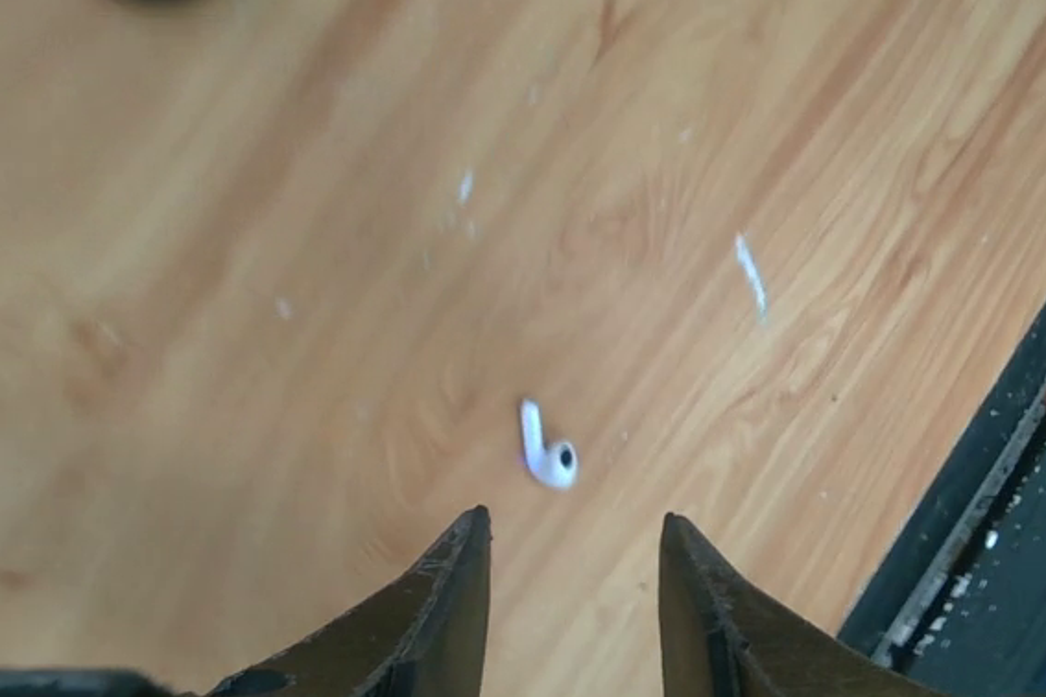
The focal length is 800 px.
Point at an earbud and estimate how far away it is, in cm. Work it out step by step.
Position in the image: (548, 460)
Edge pixels: (520, 424), (573, 483)
Span in pixels = sqrt((573 - 520)**2 + (483 - 424)**2) = 79 px
Actual span ~ 2.8 cm
Depth = focal length * actual span / span in pixels = 800 * 2.8 / 79 = 28.4 cm
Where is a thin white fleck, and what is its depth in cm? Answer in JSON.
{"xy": [744, 253], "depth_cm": 28.8}
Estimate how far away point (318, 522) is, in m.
0.263
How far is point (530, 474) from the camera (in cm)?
27.8
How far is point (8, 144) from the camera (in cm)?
22.9
